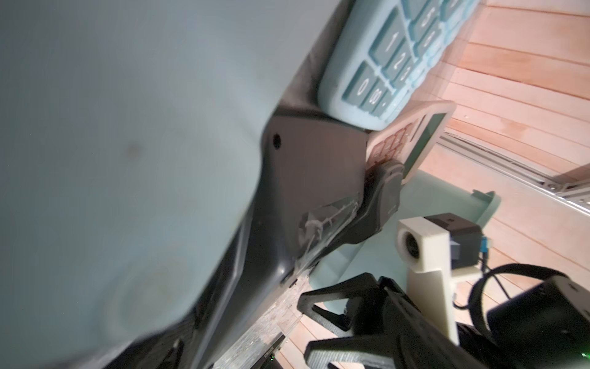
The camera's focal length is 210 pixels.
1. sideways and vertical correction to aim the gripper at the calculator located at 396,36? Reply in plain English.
The sideways and vertical offset from the gripper's axis to the calculator located at 396,36 is 41 mm right and 101 mm up.
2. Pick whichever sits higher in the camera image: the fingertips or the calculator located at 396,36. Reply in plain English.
In the camera image, the calculator located at 396,36 appears higher than the fingertips.
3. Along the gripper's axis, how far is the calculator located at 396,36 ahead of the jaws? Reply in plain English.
The axial distance from the jaws to the calculator located at 396,36 is 33 mm.
